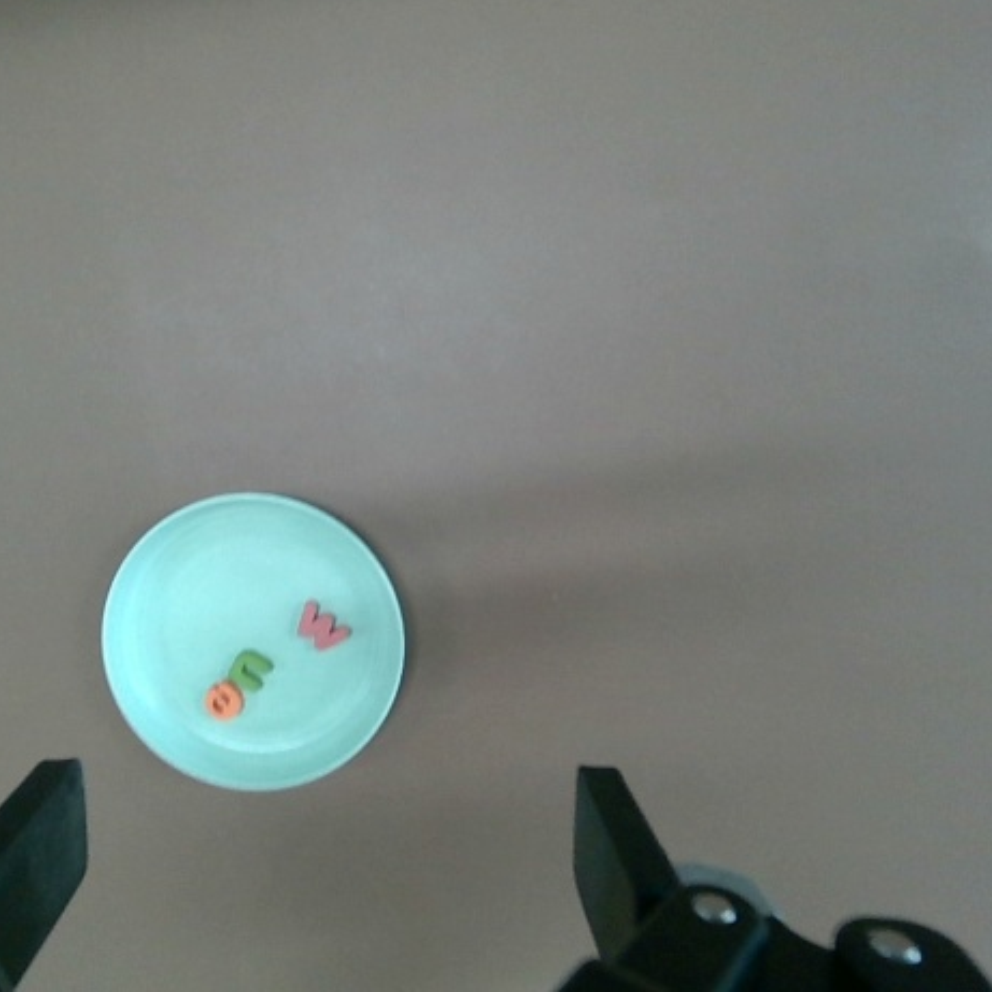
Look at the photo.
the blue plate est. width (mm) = 197
